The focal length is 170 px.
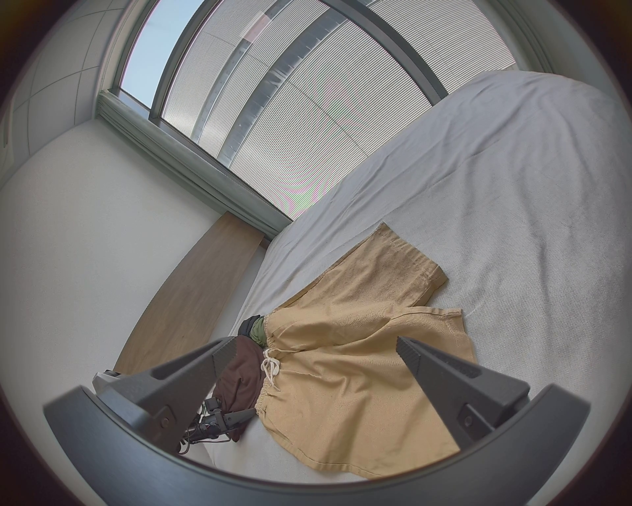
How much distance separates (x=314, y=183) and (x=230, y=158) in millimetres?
701

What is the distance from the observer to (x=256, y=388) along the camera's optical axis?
39.3 centimetres

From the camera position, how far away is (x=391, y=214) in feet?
1.36

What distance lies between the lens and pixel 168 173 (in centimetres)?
111.0

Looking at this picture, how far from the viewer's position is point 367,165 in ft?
2.63

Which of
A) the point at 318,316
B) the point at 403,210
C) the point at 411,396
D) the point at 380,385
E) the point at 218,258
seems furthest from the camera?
the point at 218,258

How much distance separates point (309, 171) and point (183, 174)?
1.04m

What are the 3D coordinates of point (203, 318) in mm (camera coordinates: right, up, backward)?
(-650, -375, -850)

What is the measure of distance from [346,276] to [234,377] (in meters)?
0.47

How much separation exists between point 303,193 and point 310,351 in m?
1.17

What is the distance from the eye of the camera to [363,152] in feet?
3.31

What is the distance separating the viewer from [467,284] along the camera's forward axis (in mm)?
183

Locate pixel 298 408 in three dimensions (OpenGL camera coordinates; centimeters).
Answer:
(-3.4, -30.9, -26.8)

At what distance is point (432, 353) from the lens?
6.1 centimetres

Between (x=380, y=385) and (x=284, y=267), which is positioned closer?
(x=380, y=385)

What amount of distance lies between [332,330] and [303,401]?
0.534ft

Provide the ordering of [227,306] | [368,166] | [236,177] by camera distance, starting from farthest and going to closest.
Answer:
1. [236,177]
2. [227,306]
3. [368,166]

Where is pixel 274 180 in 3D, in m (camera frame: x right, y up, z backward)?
(-0.315, 0.559, -1.235)

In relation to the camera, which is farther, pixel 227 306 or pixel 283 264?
pixel 227 306

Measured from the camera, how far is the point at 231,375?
17.55 inches

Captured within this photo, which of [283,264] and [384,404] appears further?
[283,264]

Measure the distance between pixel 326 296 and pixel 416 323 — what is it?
24.3 cm

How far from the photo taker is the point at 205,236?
111.0 centimetres
